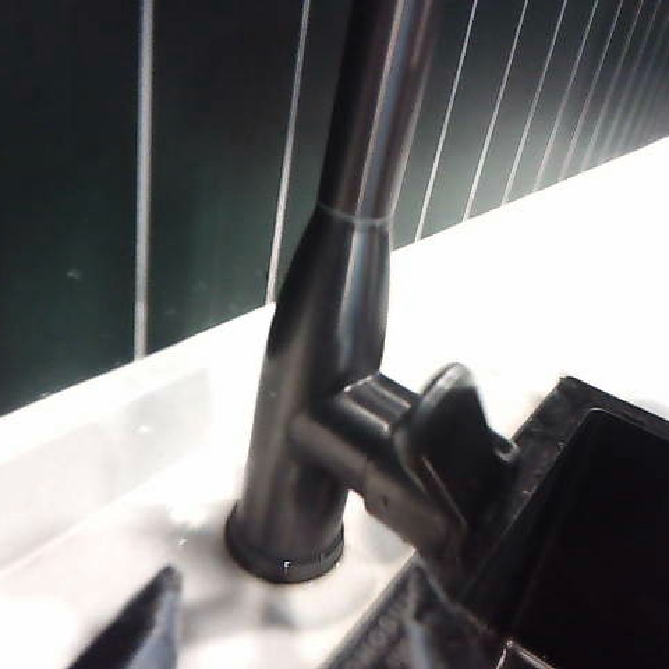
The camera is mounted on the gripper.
**Question:** sideways move needed to align with the faucet? I need it in inches.
**Answer:** right: 0.1

**Question:** How far does the hand have to reach forward to get level with the faucet? I need it in inches. Number only.
**Answer:** 3.9

